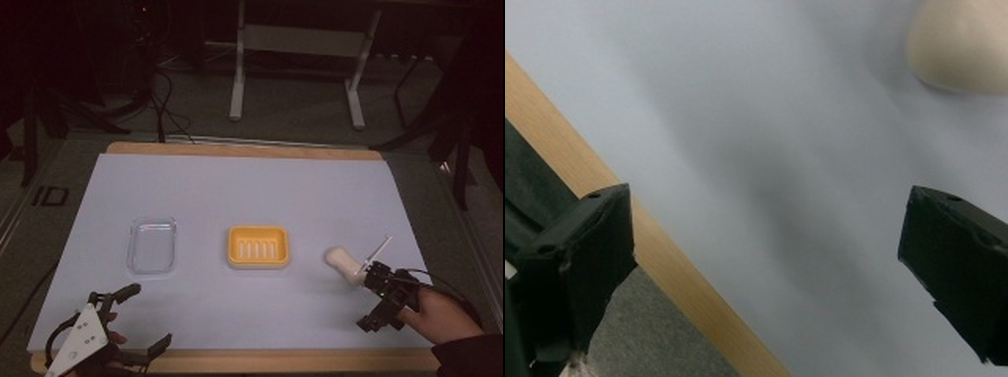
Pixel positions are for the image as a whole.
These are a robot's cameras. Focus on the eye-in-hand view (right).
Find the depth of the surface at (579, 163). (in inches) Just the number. 6.3
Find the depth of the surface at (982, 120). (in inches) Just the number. 5.7
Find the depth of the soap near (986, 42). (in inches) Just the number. 4.4
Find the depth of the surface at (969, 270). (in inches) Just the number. 2.8
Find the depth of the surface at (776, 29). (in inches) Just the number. 5.5
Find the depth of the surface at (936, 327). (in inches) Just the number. 6.6
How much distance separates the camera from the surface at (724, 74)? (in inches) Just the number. 5.7
